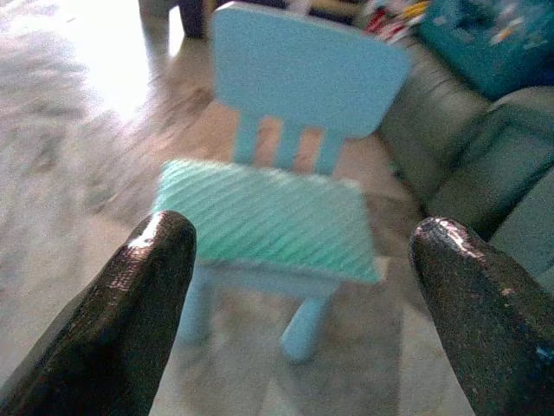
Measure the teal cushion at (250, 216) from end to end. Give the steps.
True span ≈ 40.7 cm
Opposite edges: (154, 205), (368, 231)
Apparent span = sqrt((368 - 154)^2 + (231 - 205)^2) = 216 px
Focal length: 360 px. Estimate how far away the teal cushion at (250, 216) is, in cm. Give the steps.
Depth = focal length * true span / apparent span = 360 * 40.7 / 216 = 67.8 cm
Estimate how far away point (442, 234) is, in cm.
9.1
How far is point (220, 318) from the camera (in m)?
0.897
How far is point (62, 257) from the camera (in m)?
0.922
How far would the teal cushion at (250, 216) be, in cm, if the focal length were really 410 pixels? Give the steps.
Depth = focal length * true span / apparent span = 410 * 40.7 / 216 = 77.3 cm
